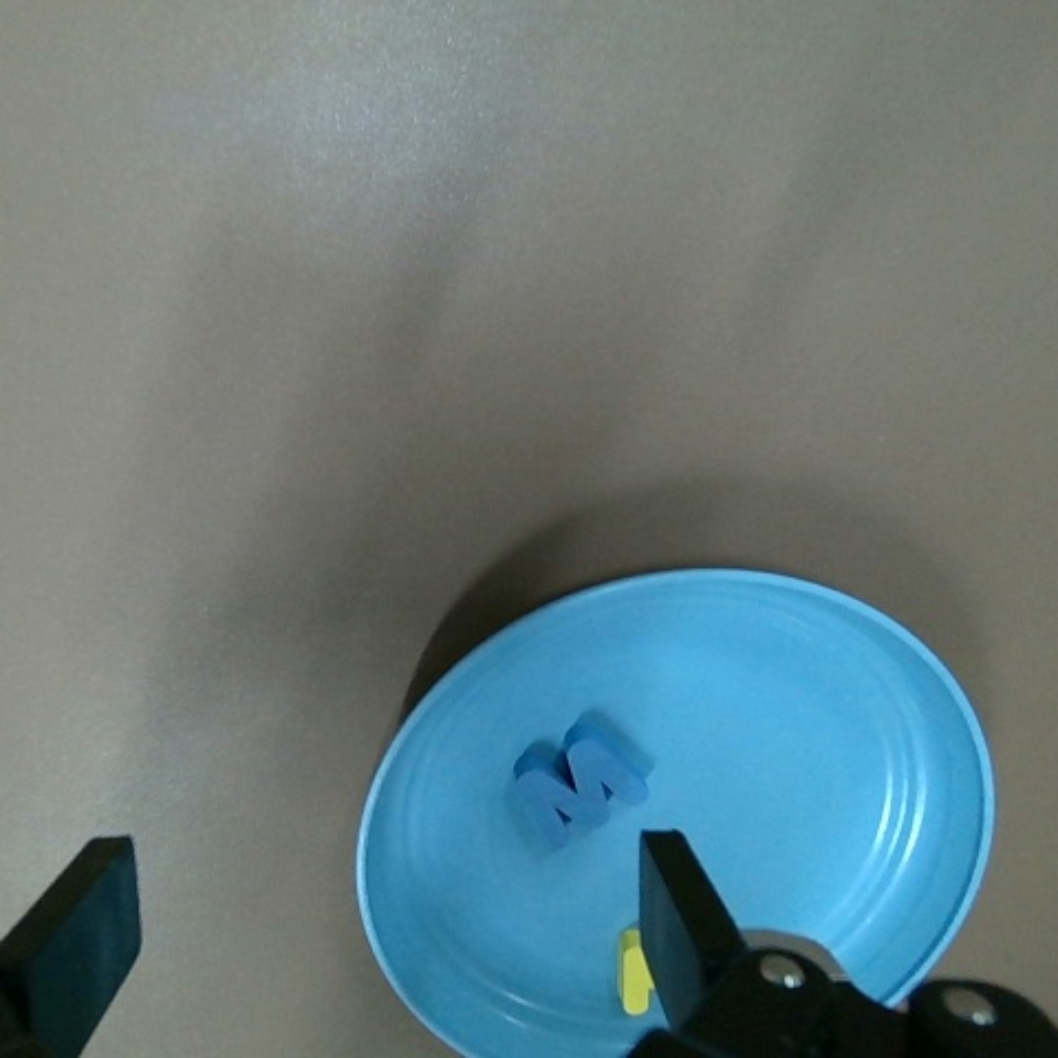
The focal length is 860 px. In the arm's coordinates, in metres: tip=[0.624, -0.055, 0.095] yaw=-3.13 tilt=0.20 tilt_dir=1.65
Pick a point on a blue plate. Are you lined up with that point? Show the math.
Blue plate: at (803, 737)
Spot straight below the gripper: (403, 624)
Error right in the picture ≈ 0.128 m
Error up in the picture ≈ -0.041 m
Picture right, in the arm's axes = (cos(yaw), sin(yaw)) = (cos(-3.13), sin(-3.13)) = (-1.000, -0.012)
Picture up, in the arm's axes = (-sin(yaw), cos(yaw)) = (0.012, -1.000)
Move = error right · picture right + error up · picture up = 0.128 · (-1.000, -0.012) + (-0.041) · (0.012, -1.000) = (-0.128, 0.039) m
Target = tip + move = (0.624, -0.055) + (-0.128, 0.039) = (0.496, -0.016) m
Length of the move = √((-0.128)² + 0.039²) = 0.134 m
Lined up (within 0.02 m)? 0.134 ≥ 0.02, so no
